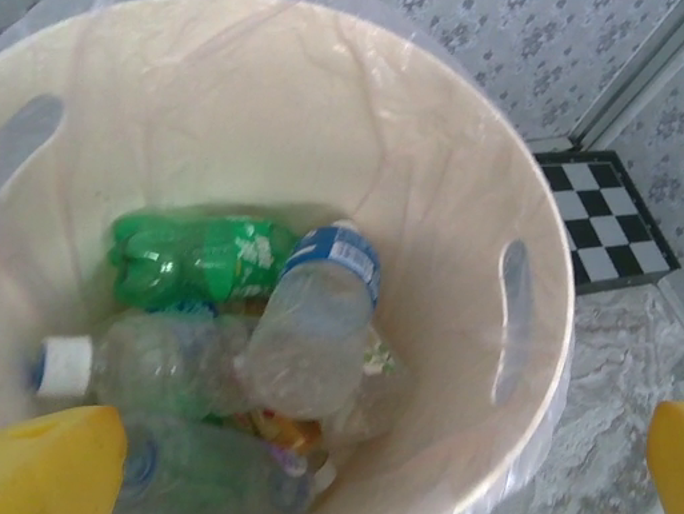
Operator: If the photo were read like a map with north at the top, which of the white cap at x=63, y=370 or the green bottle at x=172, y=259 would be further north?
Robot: the green bottle
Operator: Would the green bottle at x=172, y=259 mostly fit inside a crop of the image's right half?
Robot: no
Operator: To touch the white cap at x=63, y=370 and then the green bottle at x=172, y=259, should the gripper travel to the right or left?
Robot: right
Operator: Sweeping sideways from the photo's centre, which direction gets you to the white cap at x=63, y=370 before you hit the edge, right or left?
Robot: left
